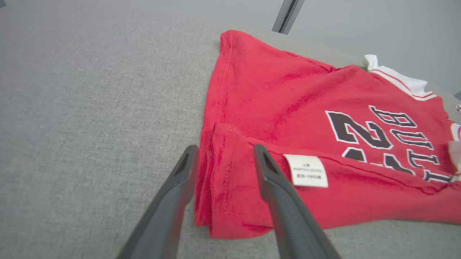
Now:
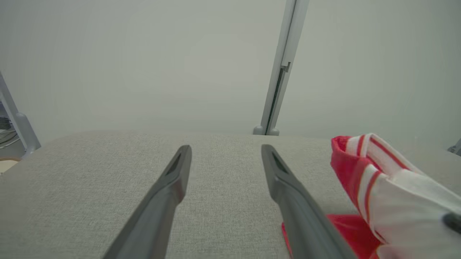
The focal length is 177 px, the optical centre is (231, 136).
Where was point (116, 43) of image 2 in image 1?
out of view
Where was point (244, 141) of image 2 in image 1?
[257, 29]
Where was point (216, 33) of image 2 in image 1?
out of view
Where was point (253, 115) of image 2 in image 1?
[264, 19]
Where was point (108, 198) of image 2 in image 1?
[109, 43]
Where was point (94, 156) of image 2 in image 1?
[87, 9]
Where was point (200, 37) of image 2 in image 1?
out of view
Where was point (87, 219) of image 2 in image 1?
[88, 56]
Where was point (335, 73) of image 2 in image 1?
out of view
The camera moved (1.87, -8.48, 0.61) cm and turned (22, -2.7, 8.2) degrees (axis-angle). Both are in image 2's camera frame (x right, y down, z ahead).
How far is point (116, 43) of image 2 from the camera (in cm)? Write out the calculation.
Same point in image 1: out of view, so can't triangulate
Depth ≈ 57.3 cm
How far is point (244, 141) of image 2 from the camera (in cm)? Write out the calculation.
Same point in image 1: (257, 29)
Lens distortion: small
With the camera's turn undone = (257, 29) rotated by (-22, 2.7, -8.2) degrees = (252, 104)
Shift in y = 104 - 141 = -37 px
Pixels from centre = 104 - 136 = -32 px
Depth = (focal length * move down - pixels from centre * move ahead) / shift = (177 * (-8.48) - (-32) * 0.61) / (-37) = (-1500.96 - (-19.52)) / (-37) = -1481.44 / (-37) = 40.0 cm
